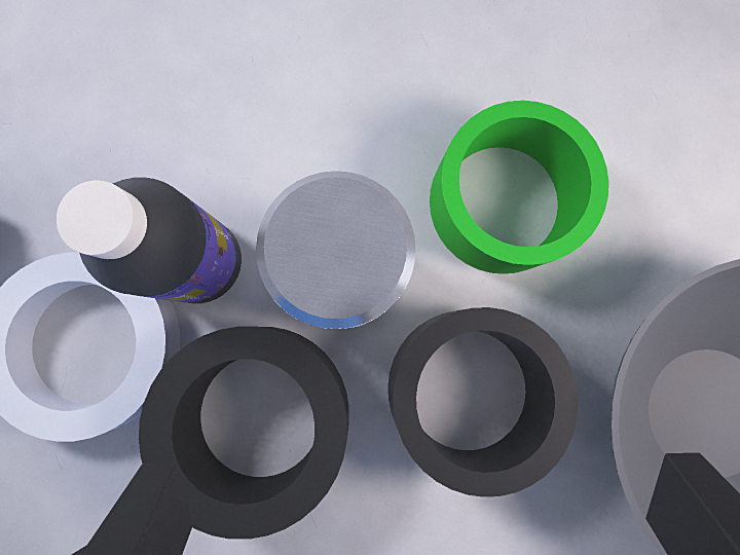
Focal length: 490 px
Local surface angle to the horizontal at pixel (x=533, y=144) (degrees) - 90 degrees
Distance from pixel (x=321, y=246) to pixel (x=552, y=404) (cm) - 16.3 cm
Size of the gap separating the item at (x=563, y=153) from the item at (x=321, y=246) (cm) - 3.5 cm
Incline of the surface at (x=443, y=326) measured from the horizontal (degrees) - 1 degree
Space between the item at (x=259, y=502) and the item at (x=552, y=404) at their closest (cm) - 2.5 cm
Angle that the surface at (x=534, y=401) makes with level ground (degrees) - 90 degrees
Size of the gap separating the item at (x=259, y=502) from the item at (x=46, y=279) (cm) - 0.6 cm
